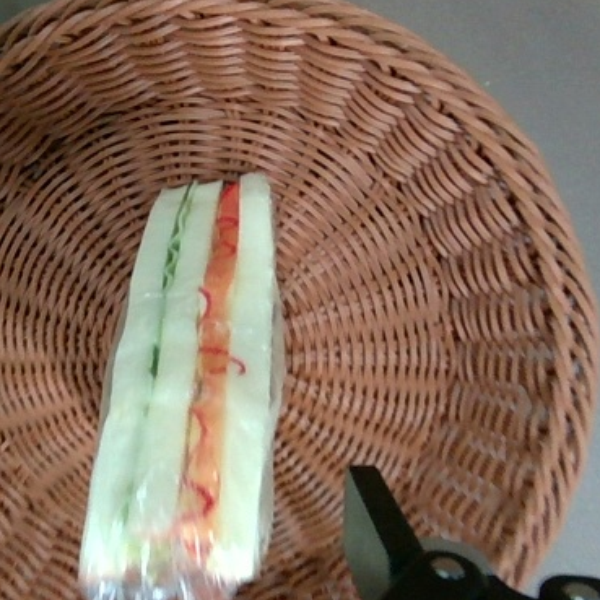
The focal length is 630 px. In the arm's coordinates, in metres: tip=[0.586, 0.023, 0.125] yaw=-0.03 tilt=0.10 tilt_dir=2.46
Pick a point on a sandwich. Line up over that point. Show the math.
Sandwich: pixel (189, 394)
Going straight down, the gripper lands at: (171, 452)
Error right in the picture ≈ 0.004 m
Error up in the picture ≈ 0.013 m
Picture right, in the arm's axes = (cos(yaw), sin(yaw)) = (cos(-0.03), sin(-0.03)) = (1.000, -0.030)
Picture up, in the arm's axes = (-sin(yaw), cos(yaw)) = (0.030, 1.000)
Move = error right * picture right + error up * picture up = 0.004 * (1.000, -0.030) + 0.013 * (0.030, 1.000) = (0.004, 0.013) m
New position = tip + move = (0.586, 0.023) + (0.004, 0.013) = (0.590, 0.036) m
Length of the move = sqrt(0.004^2 + 0.013^2) = 0.014 m
Already lined up (within 0.02 m)? 0.014 < 0.02, so yes
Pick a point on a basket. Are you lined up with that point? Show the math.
Basket: pixel (12, 119)
Going straight down, the gripper lands at: (171, 452)
Error right in the picture ≈ -0.074 m
Error up in the picture ≈ 0.105 m
Picture right, in the arm's axes = (cos(yaw), sin(yaw)) = (cos(-0.03), sin(-0.03)) = (1.000, -0.030)
Picture up, in the arm's axes = (-sin(yaw), cos(yaw)) = (0.030, 1.000)
Move = error right * picture right + error up * picture up = -0.074 * (1.000, -0.030) + 0.105 * (0.030, 1.000) = (-0.071, 0.107) m
New position = tip + move = (0.586, 0.023) + (-0.071, 0.107) = (0.515, 0.130) m
Length of the move = sqrt((-0.071)^2 + 0.107^2) = 0.128 m
Lined up (within 0.02 m)? 0.128 >= 0.02, so no
